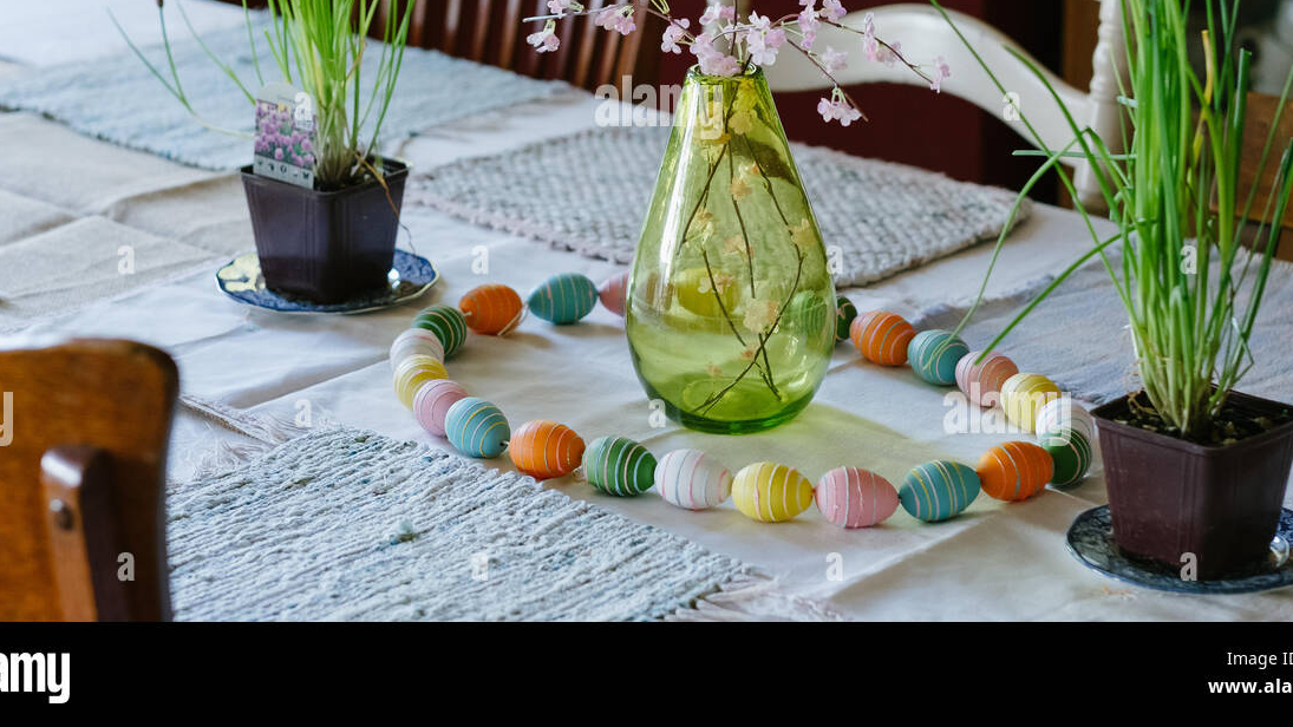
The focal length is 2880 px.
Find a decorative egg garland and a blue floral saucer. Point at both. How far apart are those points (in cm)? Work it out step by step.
Decorative egg garland: at (762, 476), depth ≈ 179.6 cm
Blue floral saucer: at (1151, 575), depth ≈ 171.6 cm
Gap across the image ≈ 23.5 cm
Depth gap = 179.6 - 171.6 = 8.0 cm
Distance = sqrt(gap across the image^2 + depth gap^2) = sqrt(23.5^2 + 8.0^2) = 24.8 cm
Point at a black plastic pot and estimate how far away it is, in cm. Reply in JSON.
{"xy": [1197, 488], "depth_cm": 168.8}
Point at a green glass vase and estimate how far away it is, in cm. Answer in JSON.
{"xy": [729, 268], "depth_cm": 189.3}
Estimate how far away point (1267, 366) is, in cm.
202.8
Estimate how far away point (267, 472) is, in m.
1.862
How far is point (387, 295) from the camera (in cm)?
216.0
